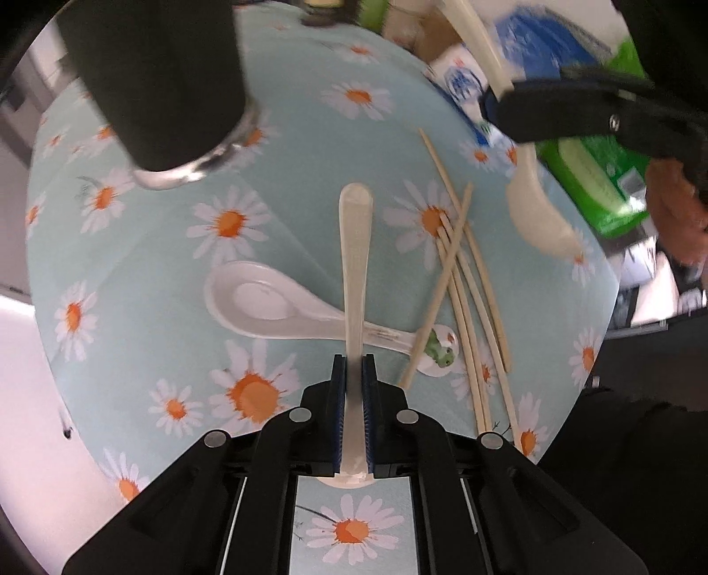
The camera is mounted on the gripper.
What's the camera depth reading for the surface at (532, 456)?
~14.5 cm
Kindly provide the distance between the surface at (532, 456) and the surface at (332, 166).
~25.5 cm
How far is the surface at (378, 395) from the surface at (588, 279)?
~24.1 cm
Is the surface at (325, 115) nearer to the camera than the surface at (209, 142), or the other way round?
the surface at (209, 142)
How do the surface at (378, 395) and the surface at (588, 279) compare, which is closer to the camera?
the surface at (378, 395)
Find the distance between the surface at (332, 166) and the camera.
~16.9 cm
What is the distance between the surface at (325, 115) and the surface at (355, 514), measured point to point?
~27.7 cm
